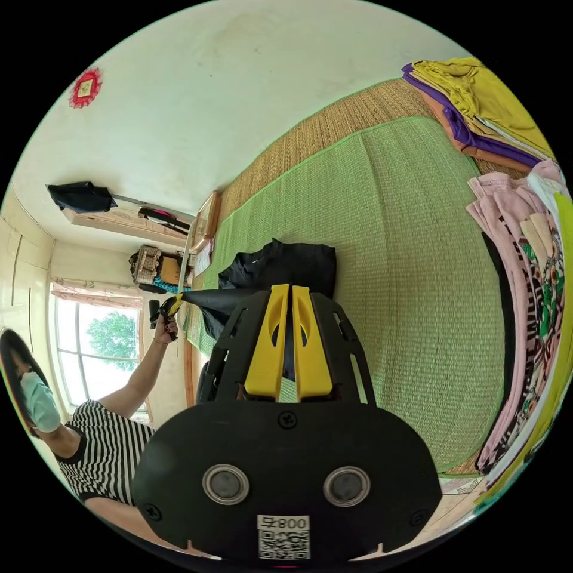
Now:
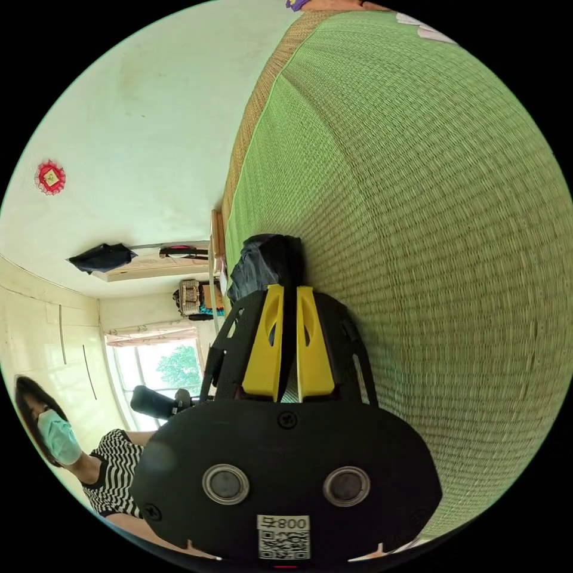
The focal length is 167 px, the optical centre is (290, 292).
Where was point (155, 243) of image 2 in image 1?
[139, 200]
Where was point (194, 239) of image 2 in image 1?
[180, 209]
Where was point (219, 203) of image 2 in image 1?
[223, 187]
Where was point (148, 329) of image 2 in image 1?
[95, 286]
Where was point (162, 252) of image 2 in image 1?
[142, 212]
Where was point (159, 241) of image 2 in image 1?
[143, 199]
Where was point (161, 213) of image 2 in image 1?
[163, 174]
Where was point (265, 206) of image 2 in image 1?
[303, 228]
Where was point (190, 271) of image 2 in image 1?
[155, 238]
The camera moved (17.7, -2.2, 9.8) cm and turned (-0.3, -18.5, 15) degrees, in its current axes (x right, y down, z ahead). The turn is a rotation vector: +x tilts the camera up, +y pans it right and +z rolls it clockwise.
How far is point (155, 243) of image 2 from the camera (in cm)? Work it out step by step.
In image 1: (139, 200)
Lens distortion: too large to triangulate
Depth ~ 120.7 cm
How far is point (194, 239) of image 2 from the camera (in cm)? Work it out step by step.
In image 1: (180, 209)
Lens distortion: too large to triangulate
Depth ~ 134.4 cm
